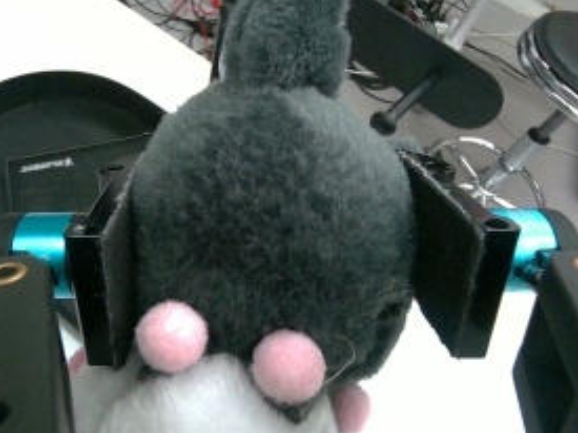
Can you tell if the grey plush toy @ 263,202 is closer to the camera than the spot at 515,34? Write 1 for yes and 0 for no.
1
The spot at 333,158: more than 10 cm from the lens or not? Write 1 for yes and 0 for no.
0
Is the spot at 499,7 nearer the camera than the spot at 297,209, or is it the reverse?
the spot at 297,209
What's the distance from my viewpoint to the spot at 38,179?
roughly 28 cm
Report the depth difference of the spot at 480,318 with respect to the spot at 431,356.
roughly -23 cm
